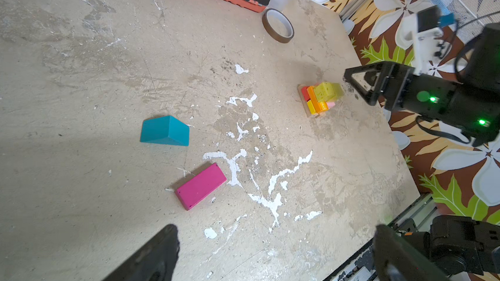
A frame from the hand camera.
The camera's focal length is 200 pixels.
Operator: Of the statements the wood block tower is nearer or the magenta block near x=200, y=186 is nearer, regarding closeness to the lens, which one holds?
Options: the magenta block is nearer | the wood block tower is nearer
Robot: the magenta block is nearer
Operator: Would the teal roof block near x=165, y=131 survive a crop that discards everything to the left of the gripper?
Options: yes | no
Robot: no
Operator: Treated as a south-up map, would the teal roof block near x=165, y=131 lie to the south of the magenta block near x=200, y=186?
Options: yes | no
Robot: yes
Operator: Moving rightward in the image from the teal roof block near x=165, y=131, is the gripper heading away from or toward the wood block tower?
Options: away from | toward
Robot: toward
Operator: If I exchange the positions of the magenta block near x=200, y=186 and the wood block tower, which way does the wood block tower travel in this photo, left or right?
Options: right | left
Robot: left
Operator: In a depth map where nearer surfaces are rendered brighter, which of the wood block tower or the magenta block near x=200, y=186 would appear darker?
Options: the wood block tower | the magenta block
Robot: the wood block tower
